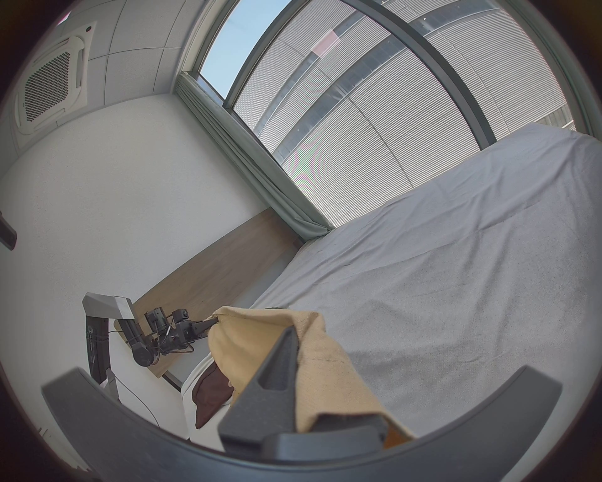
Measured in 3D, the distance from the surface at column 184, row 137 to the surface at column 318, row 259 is 1.68 meters.
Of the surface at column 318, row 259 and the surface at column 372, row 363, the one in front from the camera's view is the surface at column 372, row 363.
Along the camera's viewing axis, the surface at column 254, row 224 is 1.32 meters out.
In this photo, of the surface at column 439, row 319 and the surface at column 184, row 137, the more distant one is the surface at column 184, row 137.
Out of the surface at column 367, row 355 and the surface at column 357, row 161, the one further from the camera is the surface at column 357, row 161.
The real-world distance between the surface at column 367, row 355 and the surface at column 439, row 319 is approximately 0.15 meters.
